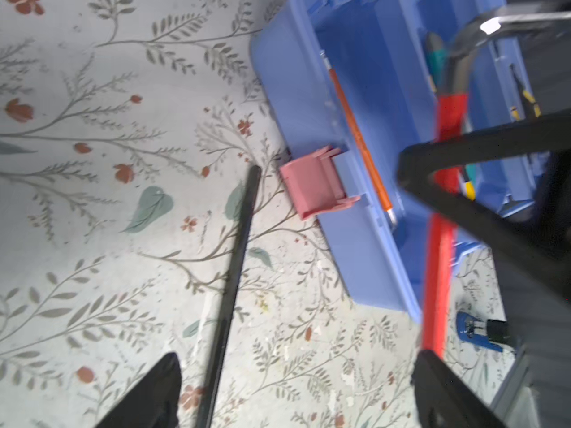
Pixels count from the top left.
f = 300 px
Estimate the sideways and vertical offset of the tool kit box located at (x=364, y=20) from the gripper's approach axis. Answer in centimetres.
6.7 right, 9.7 up
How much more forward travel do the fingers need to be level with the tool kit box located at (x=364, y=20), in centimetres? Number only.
26.0
